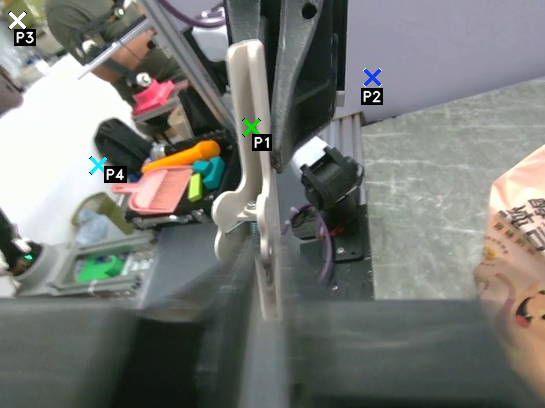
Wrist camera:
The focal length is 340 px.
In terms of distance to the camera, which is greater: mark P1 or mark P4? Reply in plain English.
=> That's mark P4.
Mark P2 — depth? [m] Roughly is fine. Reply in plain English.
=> The camera is 0.72 meters from mark P2.
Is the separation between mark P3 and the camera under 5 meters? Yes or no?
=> Yes
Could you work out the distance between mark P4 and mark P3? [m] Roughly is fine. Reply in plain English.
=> Close to 1.15 meters.
